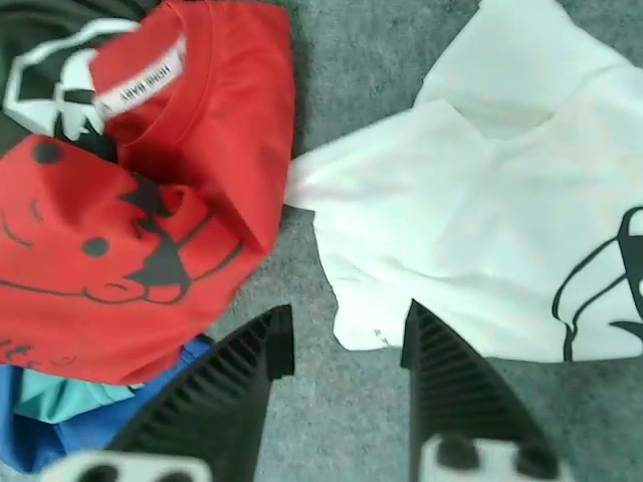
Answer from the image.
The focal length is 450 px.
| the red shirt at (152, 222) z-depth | 8 inches |
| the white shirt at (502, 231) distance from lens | 10 inches |
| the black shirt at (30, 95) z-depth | 9 inches |
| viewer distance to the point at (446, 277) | 10 inches |
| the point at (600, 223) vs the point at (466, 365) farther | the point at (600, 223) |
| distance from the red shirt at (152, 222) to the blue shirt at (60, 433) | 6 inches |
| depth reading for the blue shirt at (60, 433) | 11 inches |
